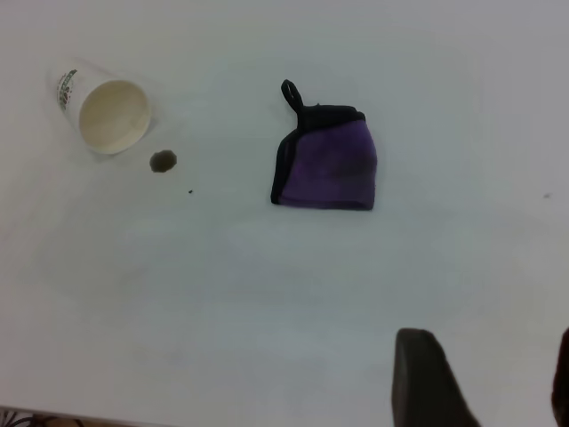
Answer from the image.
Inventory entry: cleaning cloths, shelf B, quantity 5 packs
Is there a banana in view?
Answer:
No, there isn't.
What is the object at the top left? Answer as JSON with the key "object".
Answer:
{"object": "cup"}
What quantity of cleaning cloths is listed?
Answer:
5 packs
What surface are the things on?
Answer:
A white tabletop
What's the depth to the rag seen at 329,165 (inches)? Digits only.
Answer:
22.4
